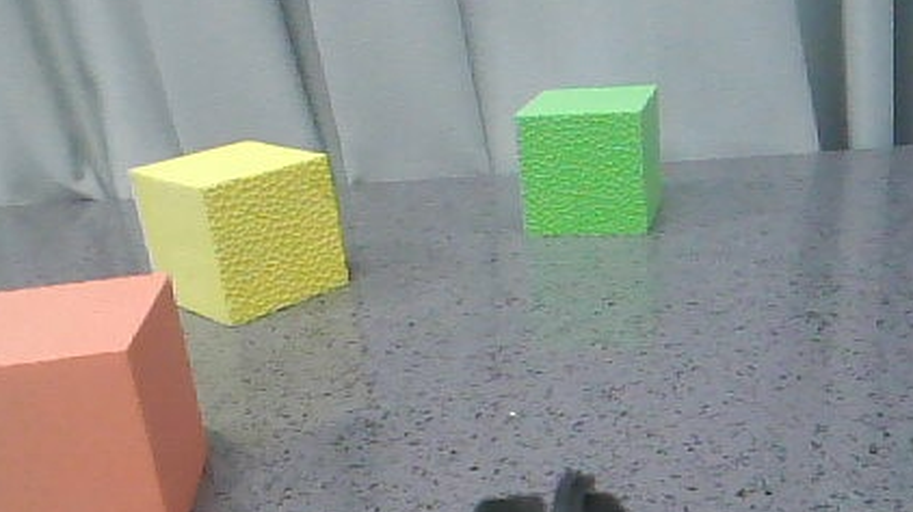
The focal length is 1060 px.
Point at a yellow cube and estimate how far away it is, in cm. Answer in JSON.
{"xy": [243, 217], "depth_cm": 43.2}
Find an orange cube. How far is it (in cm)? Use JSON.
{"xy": [40, 411], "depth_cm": 26.4}
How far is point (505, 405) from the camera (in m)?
0.35
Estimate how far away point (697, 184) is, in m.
0.58
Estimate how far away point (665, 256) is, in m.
0.48
